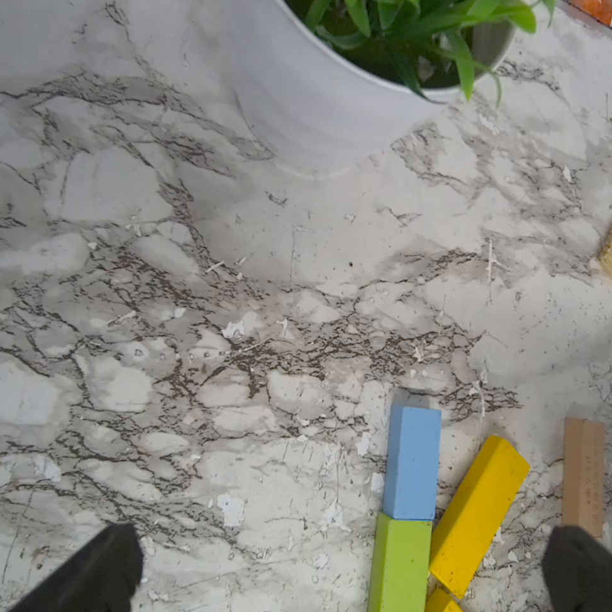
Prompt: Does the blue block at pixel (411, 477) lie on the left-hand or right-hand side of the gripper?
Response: right

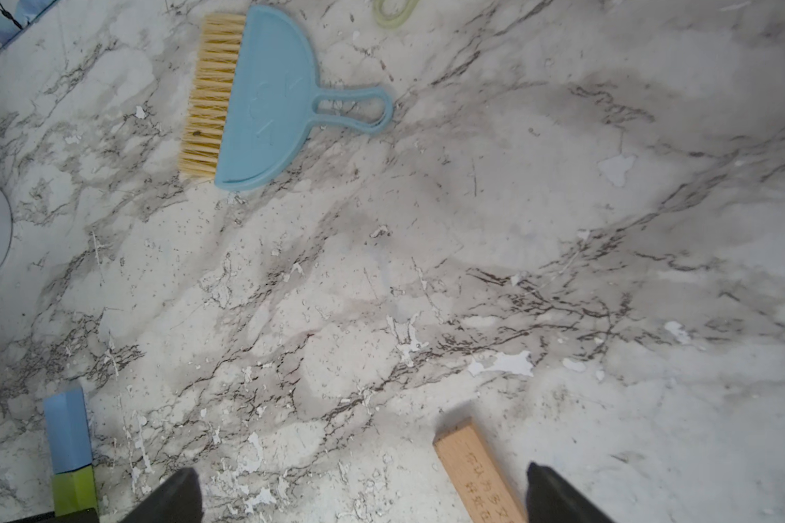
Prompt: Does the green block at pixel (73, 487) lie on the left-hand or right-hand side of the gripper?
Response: left

